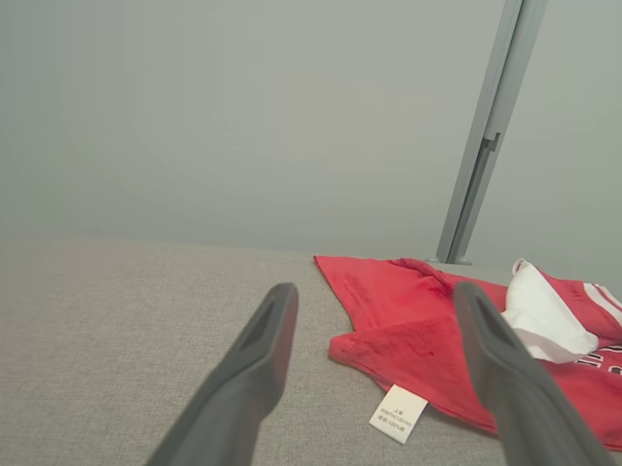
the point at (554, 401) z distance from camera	0.061 m.
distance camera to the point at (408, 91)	0.647 m.
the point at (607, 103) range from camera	0.664 m.
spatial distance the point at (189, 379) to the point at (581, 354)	0.273 m.
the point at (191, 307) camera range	0.339 m.
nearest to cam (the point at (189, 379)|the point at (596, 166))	The point at (189, 379).
